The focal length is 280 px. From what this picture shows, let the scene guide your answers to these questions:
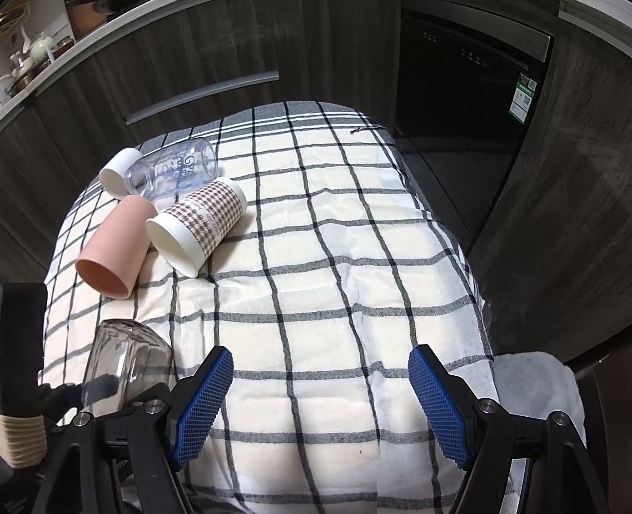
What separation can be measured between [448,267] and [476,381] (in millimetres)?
109

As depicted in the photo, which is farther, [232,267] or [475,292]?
[232,267]

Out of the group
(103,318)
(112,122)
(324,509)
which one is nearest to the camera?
(324,509)

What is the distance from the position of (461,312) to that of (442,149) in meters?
0.623

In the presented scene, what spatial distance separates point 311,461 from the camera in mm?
164

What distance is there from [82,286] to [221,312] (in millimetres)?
231

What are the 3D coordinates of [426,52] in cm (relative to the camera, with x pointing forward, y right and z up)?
(56.7, 29.5, 56.6)

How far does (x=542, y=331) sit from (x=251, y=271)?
0.495 m

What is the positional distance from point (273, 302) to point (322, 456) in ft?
0.449

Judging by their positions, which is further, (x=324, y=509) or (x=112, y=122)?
(x=112, y=122)

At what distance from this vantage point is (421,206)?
0.989 ft

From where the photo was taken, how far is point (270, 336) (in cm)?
22.5

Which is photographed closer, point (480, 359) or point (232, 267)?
point (480, 359)

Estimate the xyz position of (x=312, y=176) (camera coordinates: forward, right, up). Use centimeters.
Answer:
(34.3, -0.5, 10.1)

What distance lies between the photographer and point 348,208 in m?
0.304

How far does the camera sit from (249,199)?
329 millimetres

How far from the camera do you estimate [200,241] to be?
0.786 feet

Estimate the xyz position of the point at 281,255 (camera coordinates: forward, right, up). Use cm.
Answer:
(27.4, -3.3, 0.1)

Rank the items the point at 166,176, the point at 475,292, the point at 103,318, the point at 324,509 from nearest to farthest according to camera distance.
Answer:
the point at 324,509 → the point at 475,292 → the point at 103,318 → the point at 166,176

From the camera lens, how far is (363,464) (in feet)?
0.521

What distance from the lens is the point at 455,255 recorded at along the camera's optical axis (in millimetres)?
239

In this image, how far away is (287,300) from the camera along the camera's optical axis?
0.802 ft

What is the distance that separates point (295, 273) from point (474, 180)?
1.710 feet
